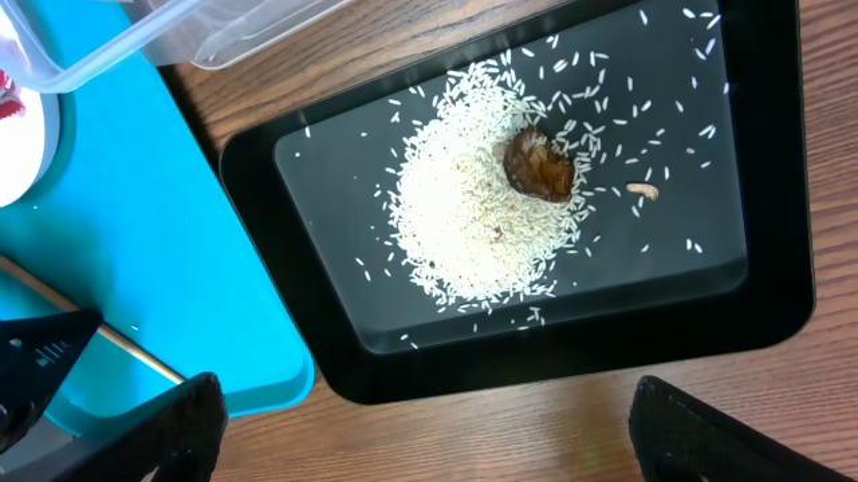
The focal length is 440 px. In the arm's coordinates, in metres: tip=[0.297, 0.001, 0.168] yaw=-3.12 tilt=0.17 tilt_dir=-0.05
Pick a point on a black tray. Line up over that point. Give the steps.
Black tray: pixel (776, 280)
Going straight down, the gripper lands at: (478, 181)
Offset right in the image: about 0.159 m
Offset up in the image: about -0.041 m
Image right, in the arm's axes = (cos(yaw), sin(yaw)) = (cos(-3.12), sin(-3.12)) = (-1.000, -0.022)
Image up, in the arm's axes = (-sin(yaw), cos(yaw)) = (0.022, -1.000)
Move = offset right * image right + offset up * image up = 0.159 * (-1.000, -0.022) + (-0.041) * (0.022, -1.000) = (-0.160, 0.038) m
Goal = tip + move = (0.297, 0.001) + (-0.160, 0.038) = (0.137, 0.039) m
Length of the move = sqrt((-0.160)^2 + 0.038^2) = 0.164 m
Lined up to begin with (within 0.02 m)? 0.164 >= 0.02, so no
